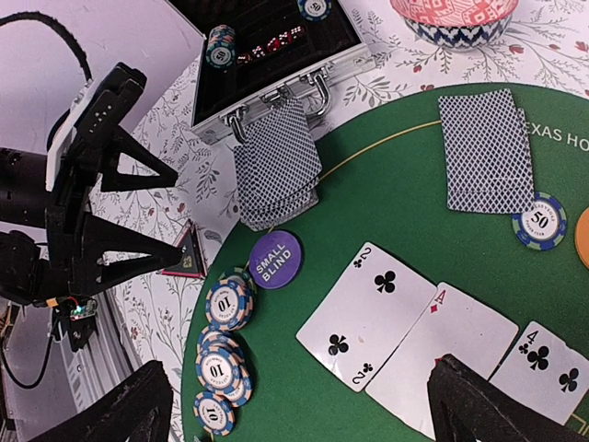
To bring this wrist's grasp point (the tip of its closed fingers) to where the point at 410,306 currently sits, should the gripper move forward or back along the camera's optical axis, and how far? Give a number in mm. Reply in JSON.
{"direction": "forward", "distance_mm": 90}

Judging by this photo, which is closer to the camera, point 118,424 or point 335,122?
point 118,424

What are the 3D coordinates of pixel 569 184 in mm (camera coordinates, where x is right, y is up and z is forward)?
(187, 23, 157)

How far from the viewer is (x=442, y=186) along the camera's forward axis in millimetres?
203

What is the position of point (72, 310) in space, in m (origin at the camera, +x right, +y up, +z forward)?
(-0.307, -0.126, 0.342)

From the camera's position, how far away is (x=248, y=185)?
10.20 inches

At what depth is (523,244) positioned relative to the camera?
0.535 feet

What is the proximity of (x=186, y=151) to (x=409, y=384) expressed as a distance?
0.34m

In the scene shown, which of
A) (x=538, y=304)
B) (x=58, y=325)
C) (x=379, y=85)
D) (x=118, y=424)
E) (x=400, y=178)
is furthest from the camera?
(x=58, y=325)

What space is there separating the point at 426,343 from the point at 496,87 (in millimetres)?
207

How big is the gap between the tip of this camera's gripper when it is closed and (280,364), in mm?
128

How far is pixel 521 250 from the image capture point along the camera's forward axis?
6.39 inches

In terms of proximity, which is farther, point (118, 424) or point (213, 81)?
point (213, 81)

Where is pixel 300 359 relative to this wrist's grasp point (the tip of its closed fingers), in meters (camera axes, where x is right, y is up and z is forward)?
(0.002, -0.046, 0.112)

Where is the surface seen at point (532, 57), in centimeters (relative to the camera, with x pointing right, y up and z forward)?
(21.2, 14.4, 20.0)

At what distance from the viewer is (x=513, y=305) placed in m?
0.15

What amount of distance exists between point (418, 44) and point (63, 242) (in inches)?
13.64

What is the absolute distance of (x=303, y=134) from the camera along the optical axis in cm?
24.7

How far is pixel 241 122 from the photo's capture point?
0.31 meters

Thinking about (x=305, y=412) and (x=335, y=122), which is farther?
(x=335, y=122)

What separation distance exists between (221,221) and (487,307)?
0.23m

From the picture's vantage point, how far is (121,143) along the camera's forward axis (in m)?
0.23

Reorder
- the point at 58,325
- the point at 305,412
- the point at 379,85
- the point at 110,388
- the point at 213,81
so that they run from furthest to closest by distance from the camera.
1. the point at 58,325
2. the point at 213,81
3. the point at 110,388
4. the point at 379,85
5. the point at 305,412

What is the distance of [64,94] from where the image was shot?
409 millimetres

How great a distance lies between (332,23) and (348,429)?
393mm

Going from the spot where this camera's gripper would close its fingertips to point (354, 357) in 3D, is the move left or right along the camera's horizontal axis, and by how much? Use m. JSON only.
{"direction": "right", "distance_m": 0.036}

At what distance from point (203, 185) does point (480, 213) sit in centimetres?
26.3
